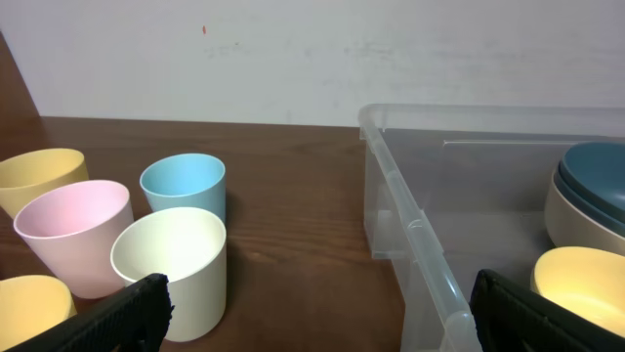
Moving the blue bowl near (584, 206) toward the container near (463, 160): is that a move to the left or to the right in this view? Left.
Would going 20 inches forward take the gripper's fingertips beyond the container near (463, 160)? Yes.
Which way across the photo must the container near (463, 160) be dragged so that it reaches the yellow bowl near (578, 277)? Answer right or left. Right.
Considering only the vertical axis of the image, is the yellow bowl near (578, 277) down or up from the container near (463, 160)? Down.
Which way in the image, up or down, should the robot move the blue bowl near (584, 206) to put it at the yellow bowl near (578, 277)? Down.
